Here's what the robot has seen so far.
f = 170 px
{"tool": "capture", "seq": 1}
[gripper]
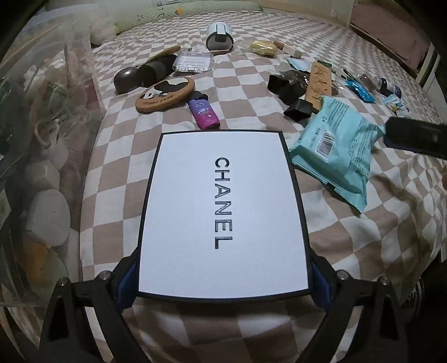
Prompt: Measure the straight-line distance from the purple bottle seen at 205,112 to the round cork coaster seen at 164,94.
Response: 0.083m

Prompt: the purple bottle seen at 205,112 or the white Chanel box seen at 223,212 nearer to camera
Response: the white Chanel box

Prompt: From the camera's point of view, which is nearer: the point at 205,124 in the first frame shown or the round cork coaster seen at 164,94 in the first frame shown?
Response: the point at 205,124 in the first frame shown

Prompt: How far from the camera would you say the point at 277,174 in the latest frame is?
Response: 0.092m

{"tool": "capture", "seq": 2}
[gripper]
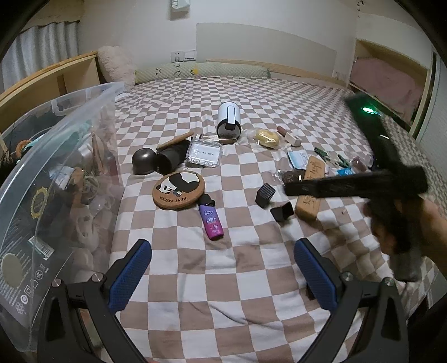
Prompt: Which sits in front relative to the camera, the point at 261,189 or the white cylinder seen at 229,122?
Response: the point at 261,189

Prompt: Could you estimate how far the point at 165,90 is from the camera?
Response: 0.741m

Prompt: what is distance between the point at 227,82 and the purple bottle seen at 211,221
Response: 0.877m

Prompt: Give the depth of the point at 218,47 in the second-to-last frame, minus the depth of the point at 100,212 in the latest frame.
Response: 0.088m

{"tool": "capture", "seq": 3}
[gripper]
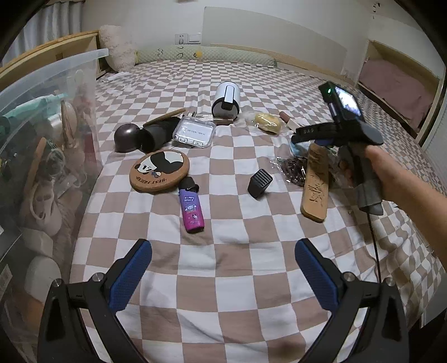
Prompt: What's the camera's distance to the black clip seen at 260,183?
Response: 0.224m

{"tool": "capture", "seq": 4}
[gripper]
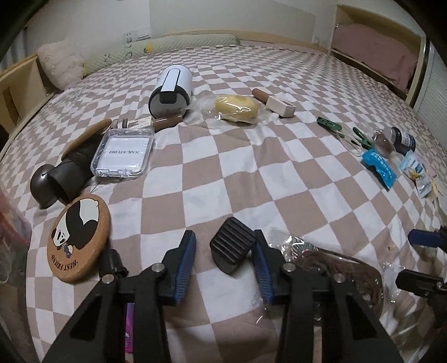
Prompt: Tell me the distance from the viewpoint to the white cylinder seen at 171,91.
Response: 0.193m

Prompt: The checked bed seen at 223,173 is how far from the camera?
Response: 0.166m

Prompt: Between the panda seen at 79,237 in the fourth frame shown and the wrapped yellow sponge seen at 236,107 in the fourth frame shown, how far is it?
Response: 0.231m

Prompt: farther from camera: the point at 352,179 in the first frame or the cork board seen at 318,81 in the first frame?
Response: the cork board seen at 318,81 in the first frame

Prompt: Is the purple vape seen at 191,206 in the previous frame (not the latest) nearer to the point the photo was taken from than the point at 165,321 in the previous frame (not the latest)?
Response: nope

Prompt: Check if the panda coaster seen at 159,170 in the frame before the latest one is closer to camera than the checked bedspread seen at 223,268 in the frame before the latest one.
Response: nope

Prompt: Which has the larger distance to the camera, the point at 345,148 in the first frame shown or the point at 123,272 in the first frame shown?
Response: the point at 345,148 in the first frame shown

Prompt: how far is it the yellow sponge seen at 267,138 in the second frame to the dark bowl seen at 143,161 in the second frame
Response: 0.288m

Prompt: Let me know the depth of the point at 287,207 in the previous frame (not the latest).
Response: 0.228m

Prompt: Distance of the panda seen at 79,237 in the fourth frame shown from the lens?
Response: 0.111m

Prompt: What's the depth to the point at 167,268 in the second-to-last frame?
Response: 0.163m

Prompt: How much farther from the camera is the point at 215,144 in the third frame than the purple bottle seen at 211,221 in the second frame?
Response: 0.060m

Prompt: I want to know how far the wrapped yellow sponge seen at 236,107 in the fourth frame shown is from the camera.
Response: 0.205m

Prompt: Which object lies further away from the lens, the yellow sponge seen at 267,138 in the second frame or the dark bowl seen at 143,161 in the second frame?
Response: the yellow sponge

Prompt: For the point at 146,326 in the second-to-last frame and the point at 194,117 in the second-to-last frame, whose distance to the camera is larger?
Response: the point at 194,117 in the second-to-last frame

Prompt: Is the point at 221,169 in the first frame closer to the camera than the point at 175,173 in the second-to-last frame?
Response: yep

